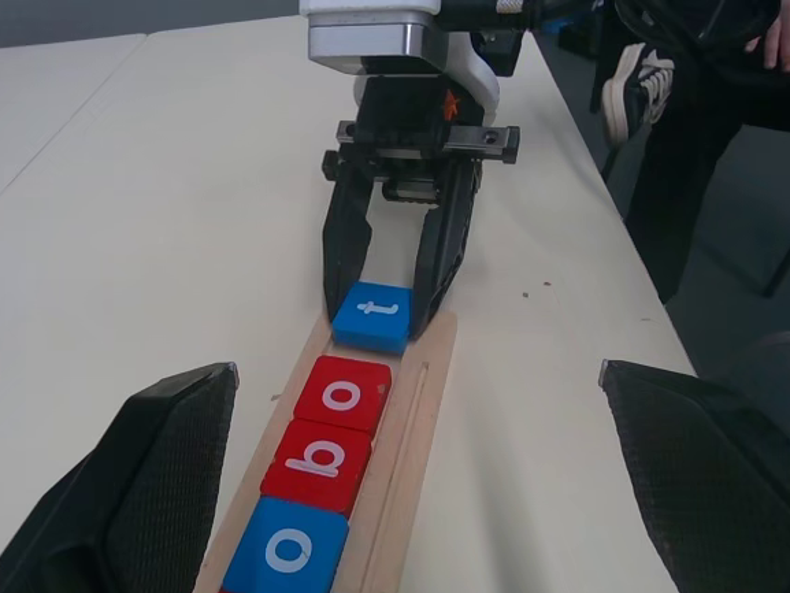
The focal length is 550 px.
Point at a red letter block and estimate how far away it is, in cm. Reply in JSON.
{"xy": [319, 462], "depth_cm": 17.9}
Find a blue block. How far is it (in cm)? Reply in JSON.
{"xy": [284, 564], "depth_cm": 15.6}
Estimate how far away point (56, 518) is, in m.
0.060
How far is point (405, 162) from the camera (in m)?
0.240
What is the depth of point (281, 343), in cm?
23.3
